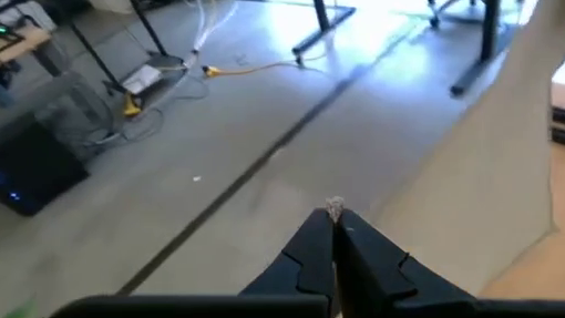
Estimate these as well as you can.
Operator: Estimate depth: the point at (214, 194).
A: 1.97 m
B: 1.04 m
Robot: A
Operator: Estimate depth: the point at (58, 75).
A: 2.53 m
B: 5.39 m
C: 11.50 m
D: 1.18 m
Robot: A
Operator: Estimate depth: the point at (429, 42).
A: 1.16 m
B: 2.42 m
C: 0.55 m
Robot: B
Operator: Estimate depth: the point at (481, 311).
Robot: 0.03 m
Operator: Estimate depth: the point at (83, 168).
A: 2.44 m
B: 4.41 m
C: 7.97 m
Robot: A
